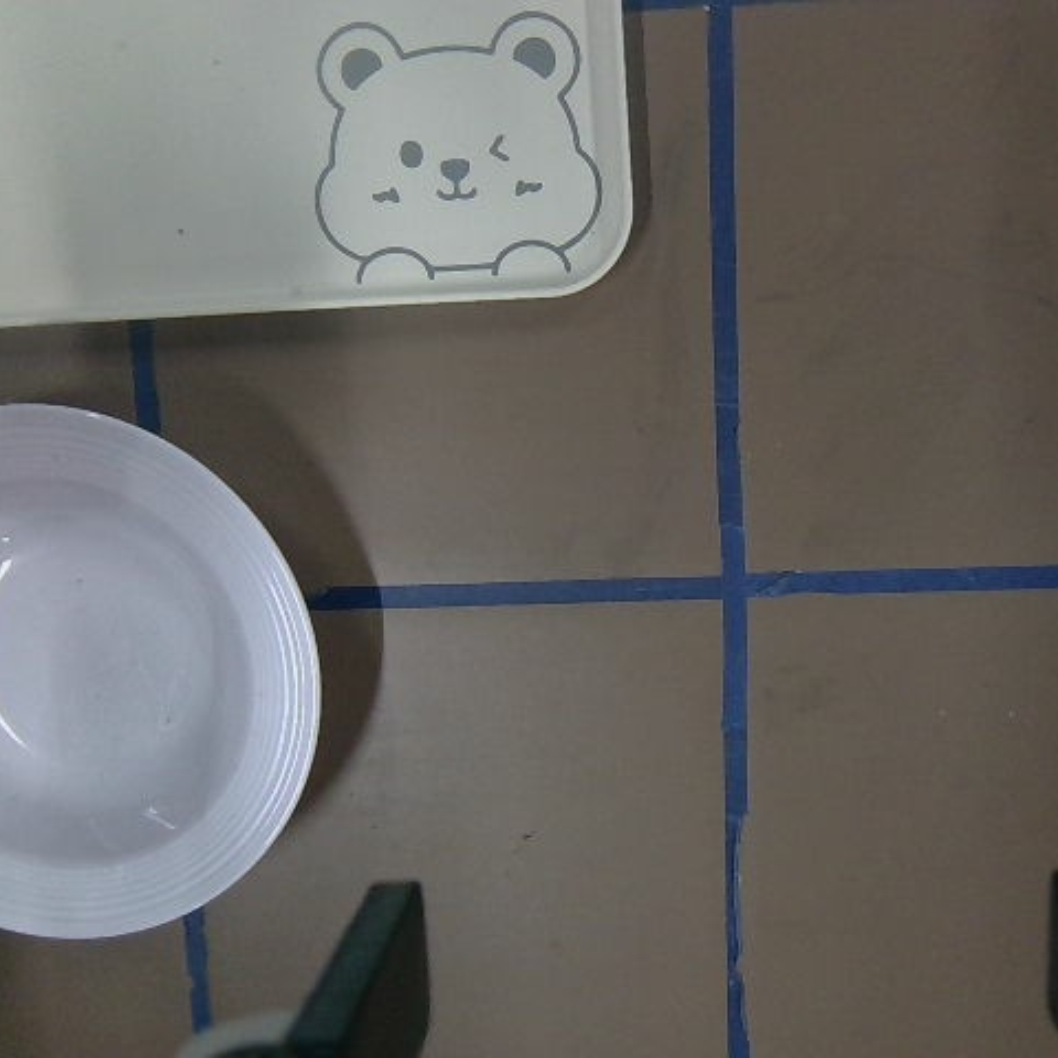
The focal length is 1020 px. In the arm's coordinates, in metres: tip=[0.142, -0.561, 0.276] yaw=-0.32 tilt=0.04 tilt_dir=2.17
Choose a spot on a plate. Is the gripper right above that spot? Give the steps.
Plate: pixel (133, 682)
Spot straight below the gripper: (705, 620)
Error right in the picture ≈ -0.246 m
Error up in the picture ≈ -0.025 m
Picture right, in the arm's axes = (cos(yaw), sin(yaw)) = (cos(-0.32), sin(-0.32)) = (0.949, -0.315)
Picture up, in the arm's axes = (-sin(yaw), cos(yaw)) = (0.315, 0.949)
Move = error right × picture right + error up × picture up = -0.246 × (0.949, -0.315) + (-0.025) × (0.315, 0.949) = (-0.241, 0.054) m
New position = tip + move = (0.142, -0.561) + (-0.241, 0.054) = (-0.099, -0.507) m
Distance to move = √((-0.241)² + 0.054²) = 0.247 m
Lined up (within 0.02 m)? 0.247 ≥ 0.02, so no
